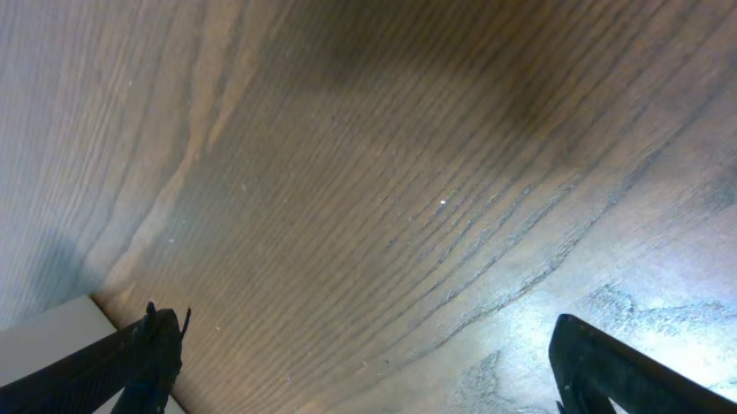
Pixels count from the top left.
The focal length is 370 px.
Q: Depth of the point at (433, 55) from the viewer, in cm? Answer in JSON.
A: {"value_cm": 15.1}
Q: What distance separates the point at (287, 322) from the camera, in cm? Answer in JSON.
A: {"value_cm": 22.3}
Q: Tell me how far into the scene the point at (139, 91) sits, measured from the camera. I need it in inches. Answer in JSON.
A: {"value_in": 9.0}
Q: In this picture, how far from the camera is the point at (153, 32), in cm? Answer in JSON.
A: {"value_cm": 21.2}
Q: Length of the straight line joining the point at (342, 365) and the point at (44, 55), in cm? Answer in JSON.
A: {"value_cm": 29.5}
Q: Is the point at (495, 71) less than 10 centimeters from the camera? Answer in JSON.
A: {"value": false}
